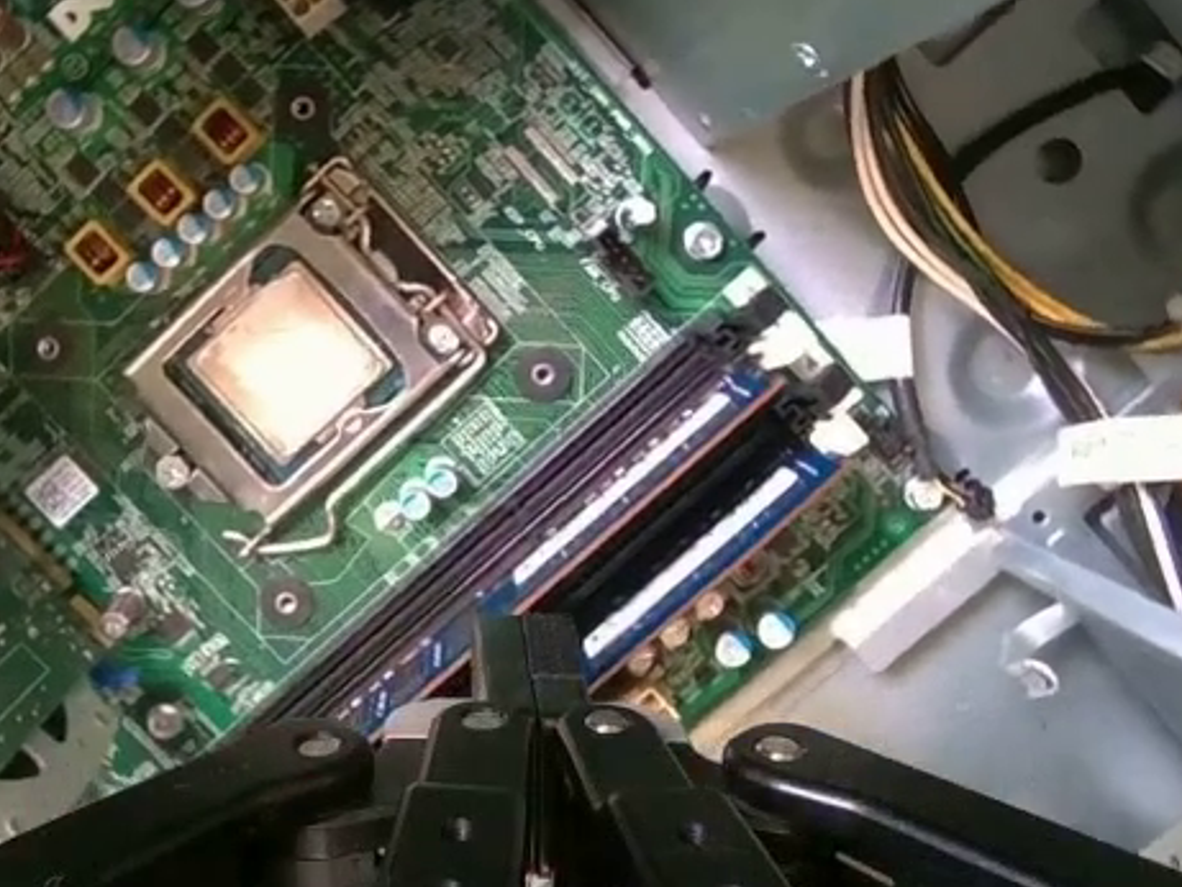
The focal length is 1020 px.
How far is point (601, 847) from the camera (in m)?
0.098
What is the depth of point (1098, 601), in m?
0.183
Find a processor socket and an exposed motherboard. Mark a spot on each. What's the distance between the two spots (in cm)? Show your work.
Processor socket: pixel (329, 344), depth ~ 21.1 cm
Exposed motherboard: pixel (262, 329), depth ~ 21.1 cm
Difference across the image ~ 1.4 cm
Depth difference = 21.1 - 21.1 = 0.0 cm
Distance = sqrt(difference across the image**2 + depth difference**2) = sqrt(1.4**2 + 0.0**2) = 1.4 cm
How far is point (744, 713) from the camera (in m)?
0.235
